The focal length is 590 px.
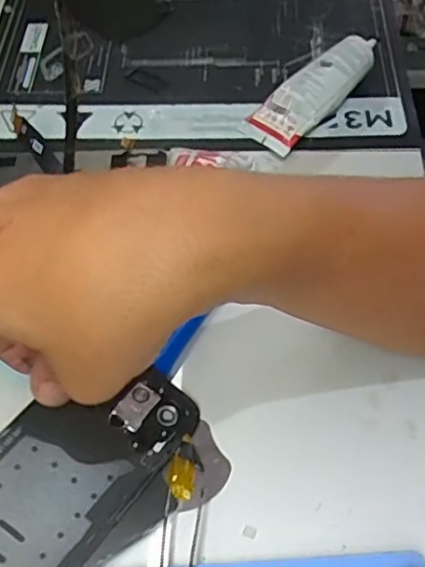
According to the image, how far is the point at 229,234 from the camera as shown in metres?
0.211

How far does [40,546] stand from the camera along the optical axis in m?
0.266

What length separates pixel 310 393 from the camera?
325mm

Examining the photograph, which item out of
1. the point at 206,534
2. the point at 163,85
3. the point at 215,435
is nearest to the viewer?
the point at 206,534

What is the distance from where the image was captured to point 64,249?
0.700 ft

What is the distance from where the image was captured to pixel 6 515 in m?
0.270

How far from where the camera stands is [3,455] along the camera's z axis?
285 mm

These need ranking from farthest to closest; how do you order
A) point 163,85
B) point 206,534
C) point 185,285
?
point 163,85 → point 206,534 → point 185,285

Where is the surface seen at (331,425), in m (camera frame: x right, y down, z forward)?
(0.064, 0.077, 0.308)

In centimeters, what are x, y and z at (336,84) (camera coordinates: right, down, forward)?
(9.2, -14.2, 46.2)

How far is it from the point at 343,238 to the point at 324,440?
11.9cm

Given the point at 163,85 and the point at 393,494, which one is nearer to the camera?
the point at 393,494

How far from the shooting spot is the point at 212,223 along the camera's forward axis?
0.694 ft

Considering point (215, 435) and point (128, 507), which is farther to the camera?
point (215, 435)

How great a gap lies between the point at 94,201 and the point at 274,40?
1.199ft

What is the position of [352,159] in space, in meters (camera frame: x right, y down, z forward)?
(0.103, -0.088, 0.451)

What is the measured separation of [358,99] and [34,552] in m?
0.385

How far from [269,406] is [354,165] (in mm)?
215

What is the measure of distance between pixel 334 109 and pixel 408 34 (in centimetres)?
93.9

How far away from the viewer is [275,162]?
44.3cm

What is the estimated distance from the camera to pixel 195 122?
472 mm

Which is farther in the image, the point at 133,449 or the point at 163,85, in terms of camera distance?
the point at 163,85

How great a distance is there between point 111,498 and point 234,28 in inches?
16.05
